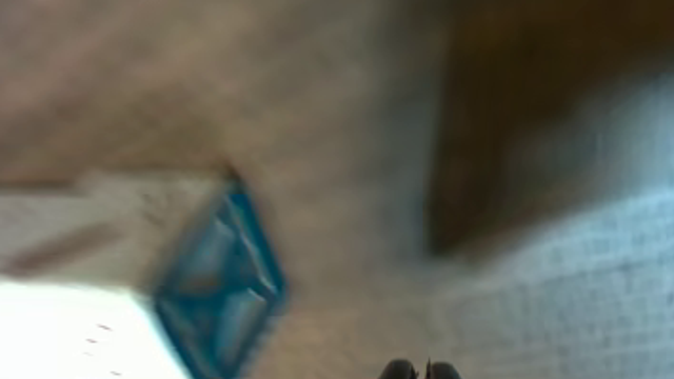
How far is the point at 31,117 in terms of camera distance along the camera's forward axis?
0.12 metres

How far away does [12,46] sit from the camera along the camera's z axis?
11.1 cm

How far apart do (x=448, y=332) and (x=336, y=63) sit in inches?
2.23

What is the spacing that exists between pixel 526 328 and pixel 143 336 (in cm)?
6.3

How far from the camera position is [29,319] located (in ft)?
0.33

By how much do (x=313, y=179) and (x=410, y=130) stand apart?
0.068ft

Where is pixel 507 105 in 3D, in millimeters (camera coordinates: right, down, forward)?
(24, -12, 84)

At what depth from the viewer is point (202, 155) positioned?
0.11 m

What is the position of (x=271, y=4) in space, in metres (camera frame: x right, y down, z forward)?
(-0.009, -0.026, 0.088)

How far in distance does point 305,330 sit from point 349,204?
38 millimetres

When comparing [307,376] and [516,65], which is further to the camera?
[307,376]

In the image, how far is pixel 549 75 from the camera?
79mm

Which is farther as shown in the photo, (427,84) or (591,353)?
(591,353)

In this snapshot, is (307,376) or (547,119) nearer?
(547,119)

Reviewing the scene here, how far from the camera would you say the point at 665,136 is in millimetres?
78

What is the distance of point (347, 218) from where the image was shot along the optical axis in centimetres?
10.7

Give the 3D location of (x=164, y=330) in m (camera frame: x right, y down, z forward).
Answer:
(-0.024, 0.020, 0.092)

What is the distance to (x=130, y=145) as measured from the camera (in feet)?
0.38

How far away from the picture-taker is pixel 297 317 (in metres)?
0.13

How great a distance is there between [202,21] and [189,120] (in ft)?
0.06

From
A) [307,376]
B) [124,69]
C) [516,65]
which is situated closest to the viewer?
[516,65]

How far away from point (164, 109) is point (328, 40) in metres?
0.03

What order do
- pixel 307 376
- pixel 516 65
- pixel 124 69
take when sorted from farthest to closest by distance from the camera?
pixel 307 376
pixel 124 69
pixel 516 65
